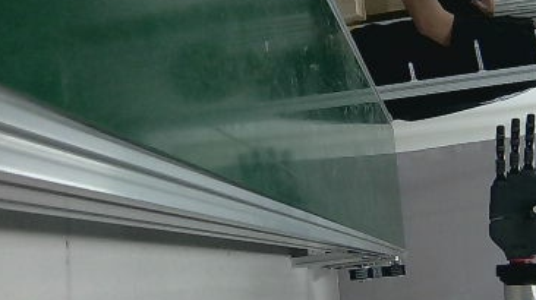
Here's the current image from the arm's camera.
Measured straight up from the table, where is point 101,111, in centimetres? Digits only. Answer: 0.0
